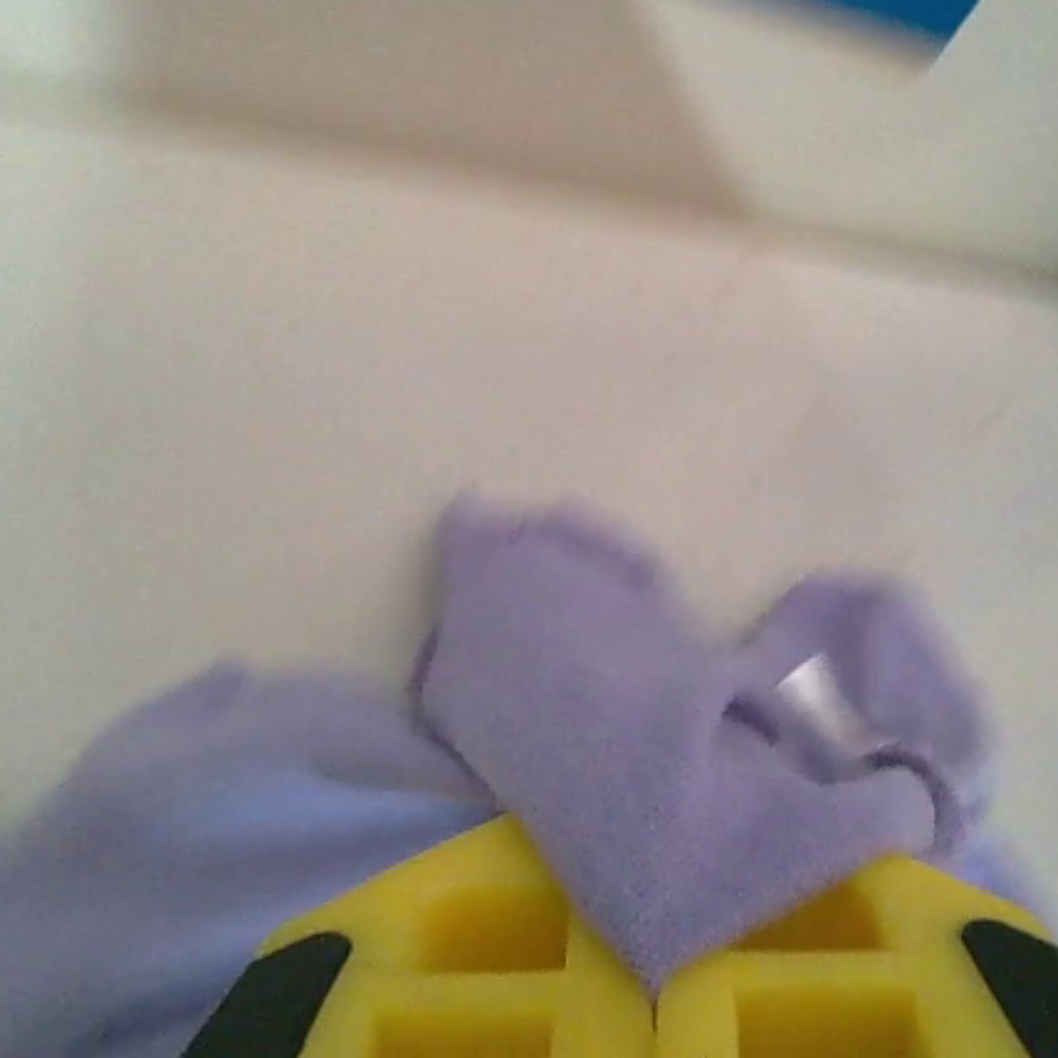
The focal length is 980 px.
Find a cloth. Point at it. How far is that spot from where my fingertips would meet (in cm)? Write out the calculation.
Where the fingertips would meet: at (658, 825), depth ≈ 9.4 cm
Cloth: at (263, 792), depth ≈ 27.2 cm
Forward = object depth - fingertip depth = 27.2 - 9.4 = 17.8 cm
Right of the fingertips ≈ -10.8 cm
Down from the fingertips ≈ 5.8 cm
Total distance = √(forward² + right² + down²) = √(17.8² + (-10.8)² + 5.8²) = 21.6 cm
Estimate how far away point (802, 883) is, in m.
0.072
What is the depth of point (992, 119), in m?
0.590
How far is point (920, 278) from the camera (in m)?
0.639
